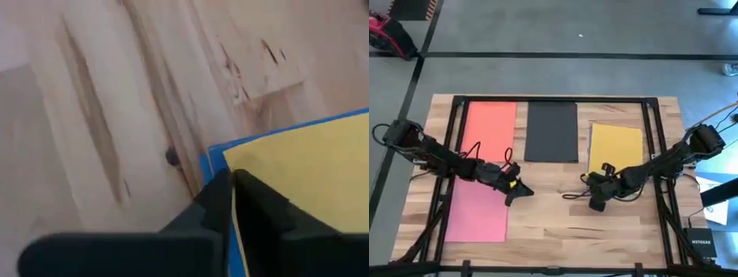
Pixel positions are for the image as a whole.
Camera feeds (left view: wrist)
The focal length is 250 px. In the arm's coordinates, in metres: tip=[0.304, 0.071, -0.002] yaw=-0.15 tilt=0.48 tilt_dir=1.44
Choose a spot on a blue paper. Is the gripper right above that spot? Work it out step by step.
Blue paper: pixel (215, 160)
Spot straight below the gripper: (235, 181)
Error right in the picture ~ -0.010 m
Error up in the picture ~ 0.010 m
Picture right, in the arm's axes = (cos(yaw), sin(yaw)) = (cos(-0.15), sin(-0.15)) = (0.989, -0.149)
Picture up, in the arm's axes = (-sin(yaw), cos(yaw)) = (0.149, 0.989)
Move = error right * picture right + error up * picture up = -0.010 * (0.989, -0.149) + 0.010 * (0.149, 0.989) = (-0.008, 0.011) m
New position = tip + move = (0.304, 0.071) + (-0.008, 0.011) = (0.296, 0.082) m
Length of the move = sqrt((-0.008)**2 + 0.011**2) = 0.014 m
Lined up (within 0.02 m)? 0.014 < 0.02, so yes
